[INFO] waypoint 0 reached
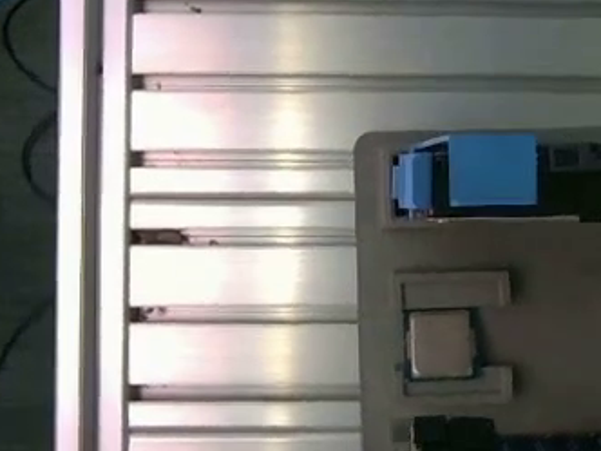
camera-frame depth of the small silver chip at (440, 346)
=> It's about 35.3 cm away.
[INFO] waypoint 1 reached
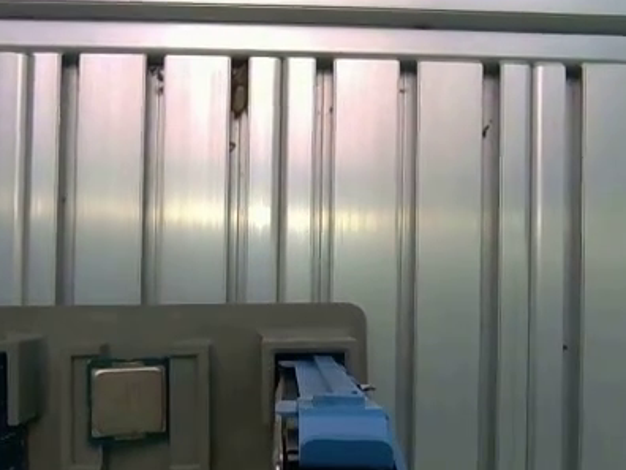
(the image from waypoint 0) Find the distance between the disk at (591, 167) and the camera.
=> Estimated at 20.8 cm.
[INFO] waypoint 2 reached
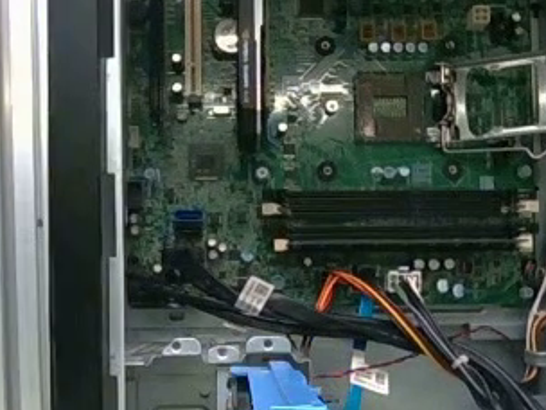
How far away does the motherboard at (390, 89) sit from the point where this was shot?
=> Close to 43.7 cm.
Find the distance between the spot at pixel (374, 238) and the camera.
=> The depth is 41.4 cm.
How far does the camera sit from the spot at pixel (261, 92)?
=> That's 36.4 cm.
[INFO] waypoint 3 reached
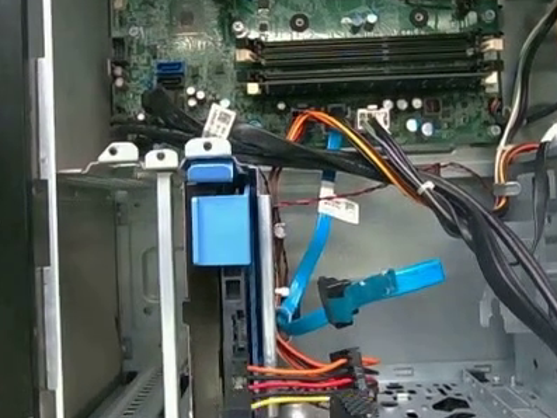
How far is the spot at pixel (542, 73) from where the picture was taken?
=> Around 35.6 cm.
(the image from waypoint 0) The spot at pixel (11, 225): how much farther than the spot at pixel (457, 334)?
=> The spot at pixel (11, 225) is farther by 92.0 cm.
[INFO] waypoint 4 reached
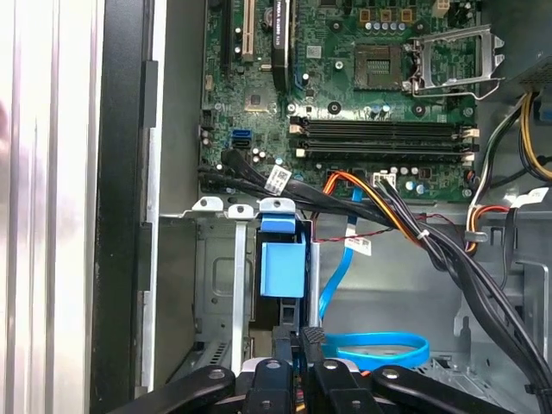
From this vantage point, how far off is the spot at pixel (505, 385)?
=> Depth: 26.0 cm.
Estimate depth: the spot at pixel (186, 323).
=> Maybe 28.8 cm.
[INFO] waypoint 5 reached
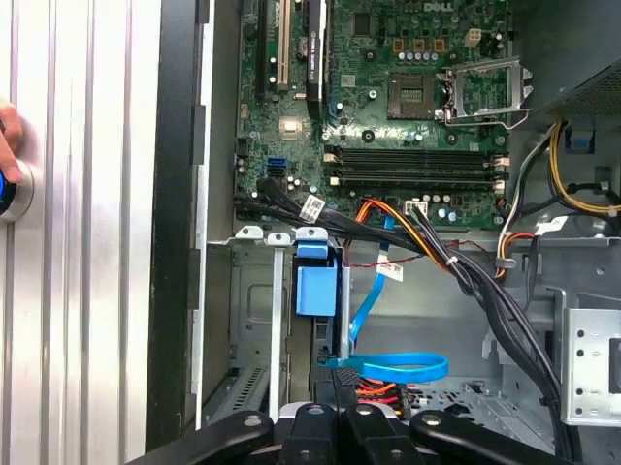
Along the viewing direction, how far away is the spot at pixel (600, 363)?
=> Approximately 19.7 cm.
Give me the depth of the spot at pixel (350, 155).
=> Estimated at 34.0 cm.
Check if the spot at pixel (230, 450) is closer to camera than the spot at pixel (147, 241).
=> yes
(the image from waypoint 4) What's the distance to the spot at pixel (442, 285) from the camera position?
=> About 31.7 cm from the camera.
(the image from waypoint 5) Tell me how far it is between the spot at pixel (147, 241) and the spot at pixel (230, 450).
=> approx 31.5 cm
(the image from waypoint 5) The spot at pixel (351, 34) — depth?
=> The camera is 35.2 cm from the spot at pixel (351, 34).
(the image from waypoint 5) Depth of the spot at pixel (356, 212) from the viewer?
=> 34.9 cm from the camera.
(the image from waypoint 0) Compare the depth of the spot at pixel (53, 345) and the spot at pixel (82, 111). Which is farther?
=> The spot at pixel (53, 345) sits farther back.
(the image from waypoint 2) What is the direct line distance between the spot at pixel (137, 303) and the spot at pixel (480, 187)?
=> My estimate is 21.4 cm.
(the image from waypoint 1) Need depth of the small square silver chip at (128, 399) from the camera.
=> Roughly 26.6 cm from the viewpoint.
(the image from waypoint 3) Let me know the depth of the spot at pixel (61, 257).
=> About 26.3 cm from the camera.
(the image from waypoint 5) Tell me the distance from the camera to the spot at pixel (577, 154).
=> Approximately 35.0 cm.
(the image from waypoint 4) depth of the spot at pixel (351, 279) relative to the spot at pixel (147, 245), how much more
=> by 16.3 cm
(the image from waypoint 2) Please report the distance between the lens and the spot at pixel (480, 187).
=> It's about 43.4 cm away.
